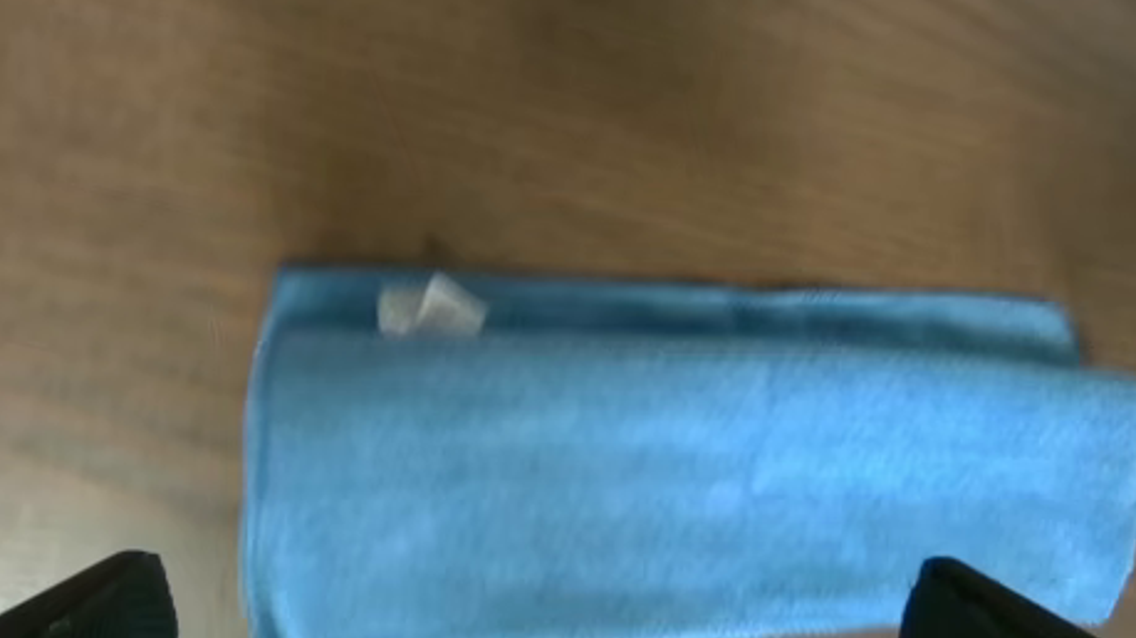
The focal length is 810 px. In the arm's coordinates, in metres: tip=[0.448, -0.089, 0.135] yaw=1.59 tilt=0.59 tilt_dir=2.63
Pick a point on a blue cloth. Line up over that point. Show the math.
Blue cloth: pixel (676, 468)
Spot straight below the gripper: (380, 462)
Gap right in the image ≈ 0.087 m
Gap up in the image ≈ -0.005 m
Image right, in the arm's axes = (cos(yaw), sin(yaw)) = (cos(1.59), sin(1.59)) = (-0.019, 1.000)
Image up, in the arm's axes = (-sin(yaw), cos(yaw)) = (-1.000, -0.019)
Move = gap right × image right + gap up × image up = 0.087 × (-0.019, 1.000) + (-0.005) × (-1.000, -0.019) = (0.003, 0.087) m
New position = tip + move = (0.448, -0.089) + (0.003, 0.087) = (0.451, -0.002) m
Distance to move = √(0.003² + 0.087²) = 0.087 m
Already lined up (within 0.02 m)? 0.087 ≥ 0.02, so no
